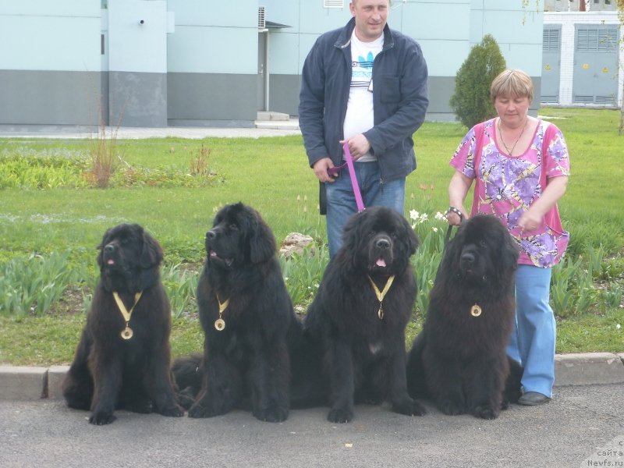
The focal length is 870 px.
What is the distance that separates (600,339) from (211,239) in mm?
3451

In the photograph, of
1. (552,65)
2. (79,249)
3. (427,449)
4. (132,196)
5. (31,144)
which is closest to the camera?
(427,449)

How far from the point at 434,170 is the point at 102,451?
1267 cm

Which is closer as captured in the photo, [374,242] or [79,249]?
[374,242]

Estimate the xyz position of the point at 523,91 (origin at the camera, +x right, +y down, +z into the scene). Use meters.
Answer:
(1.39, -0.94, 5.74)

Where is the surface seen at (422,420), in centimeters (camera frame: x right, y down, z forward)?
(71, 120, 562)

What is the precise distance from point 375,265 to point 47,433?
2.26 metres

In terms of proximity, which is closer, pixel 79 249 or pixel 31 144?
pixel 79 249

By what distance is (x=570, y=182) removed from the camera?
15.1m

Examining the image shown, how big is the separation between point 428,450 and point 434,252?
368cm

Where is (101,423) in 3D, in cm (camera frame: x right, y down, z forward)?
(-131, 118, 544)

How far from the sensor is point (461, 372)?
18.9 ft

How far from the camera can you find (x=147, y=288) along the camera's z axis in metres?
5.50

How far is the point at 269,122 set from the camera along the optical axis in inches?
1280

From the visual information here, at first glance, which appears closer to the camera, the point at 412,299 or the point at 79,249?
the point at 412,299

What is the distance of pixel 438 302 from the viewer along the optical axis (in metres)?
5.70

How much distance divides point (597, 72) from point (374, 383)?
4688 cm

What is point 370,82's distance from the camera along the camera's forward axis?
6098 millimetres

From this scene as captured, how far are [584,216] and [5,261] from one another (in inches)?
273

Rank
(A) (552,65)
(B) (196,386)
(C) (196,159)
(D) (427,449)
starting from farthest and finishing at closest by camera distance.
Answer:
(A) (552,65), (C) (196,159), (B) (196,386), (D) (427,449)

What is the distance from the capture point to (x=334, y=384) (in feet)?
18.5

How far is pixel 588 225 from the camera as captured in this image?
1026cm

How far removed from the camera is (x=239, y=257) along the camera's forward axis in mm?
5434
